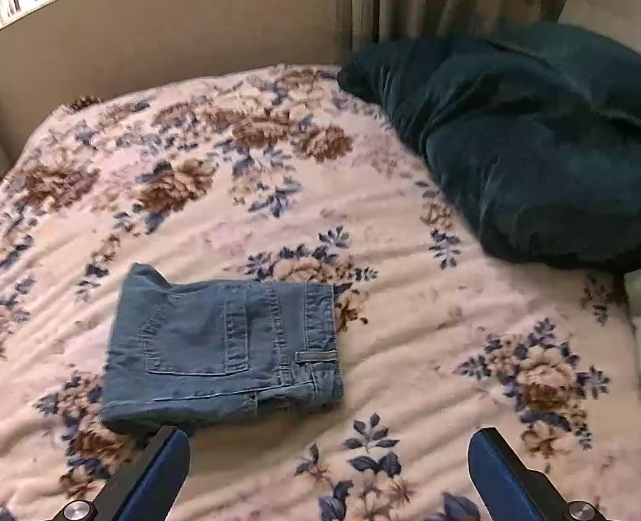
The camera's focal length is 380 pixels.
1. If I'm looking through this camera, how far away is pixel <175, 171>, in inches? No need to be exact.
27 inches from the camera.
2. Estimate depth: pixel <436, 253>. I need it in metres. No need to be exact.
The depth is 0.53 metres.
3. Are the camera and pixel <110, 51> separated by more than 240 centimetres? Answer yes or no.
No.
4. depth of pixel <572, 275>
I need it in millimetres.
Depth: 506 millimetres.
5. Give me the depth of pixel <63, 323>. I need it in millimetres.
It's roughly 444 millimetres from the lens.
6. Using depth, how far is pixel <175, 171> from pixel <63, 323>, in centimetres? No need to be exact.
Somewhere around 35 centimetres.
